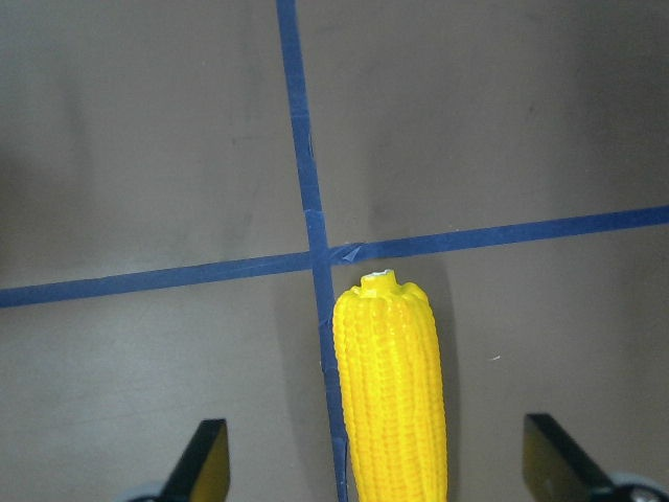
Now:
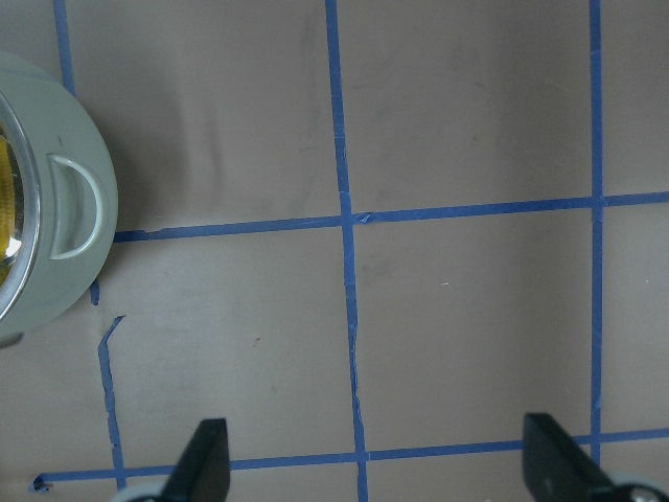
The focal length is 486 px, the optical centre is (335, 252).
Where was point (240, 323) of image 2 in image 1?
[145, 446]
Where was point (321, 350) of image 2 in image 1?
[288, 484]
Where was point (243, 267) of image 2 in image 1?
[143, 349]
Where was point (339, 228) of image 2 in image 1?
[307, 273]
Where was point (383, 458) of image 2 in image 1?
out of view
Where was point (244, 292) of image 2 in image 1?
[147, 392]
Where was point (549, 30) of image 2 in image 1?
out of view
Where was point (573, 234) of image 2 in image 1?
out of view
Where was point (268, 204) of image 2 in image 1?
[181, 238]
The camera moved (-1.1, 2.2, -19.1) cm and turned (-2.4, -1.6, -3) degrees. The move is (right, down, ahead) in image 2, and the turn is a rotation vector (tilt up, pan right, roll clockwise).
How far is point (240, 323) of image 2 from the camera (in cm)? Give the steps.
Same point in image 1: (145, 446)
Lens distortion: small
Corrected for the turn = (145, 446) rotated by (2.4, 1.6, 3) degrees = (154, 411)
Shift in y = 411 − 323 = 88 px
Pixels from centre = 411 − 252 = 159 px
Depth = (focal length × move down − pixels from centre × move ahead) ÷ shift = (486 × 2.2 − 159 × (-19.1)) ÷ 88 = (1069.2 − (-3036.9)) ÷ 88 = 4106.1 ÷ 88 = 46.7 cm
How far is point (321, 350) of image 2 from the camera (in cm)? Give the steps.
Same point in image 1: (288, 484)
Lens distortion: small
Corrected for the turn = (288, 484) rotated by (2.4, 1.6, 3) degrees = (291, 457)
Shift in y = 457 − 350 = 107 px
Pixels from centre = 457 − 252 = 205 px
Depth = (focal length × move down − pixels from centre × move ahead) ÷ shift = (486 × 2.2 − 205 × (-19.1)) ÷ 107 = (1069.2 − (-3915.5)) ÷ 107 = 4984.7 ÷ 107 = 46.6 cm
